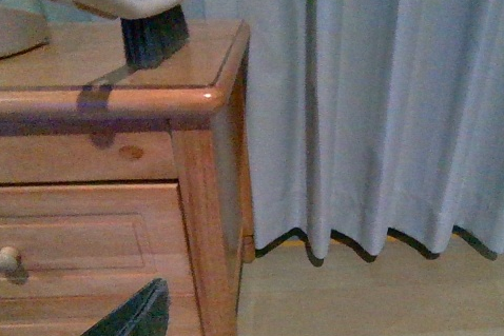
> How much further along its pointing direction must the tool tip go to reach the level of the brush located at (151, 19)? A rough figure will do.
399 millimetres
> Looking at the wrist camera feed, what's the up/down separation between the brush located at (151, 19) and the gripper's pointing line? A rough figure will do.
up by 15 millimetres
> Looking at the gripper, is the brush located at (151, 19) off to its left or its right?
left
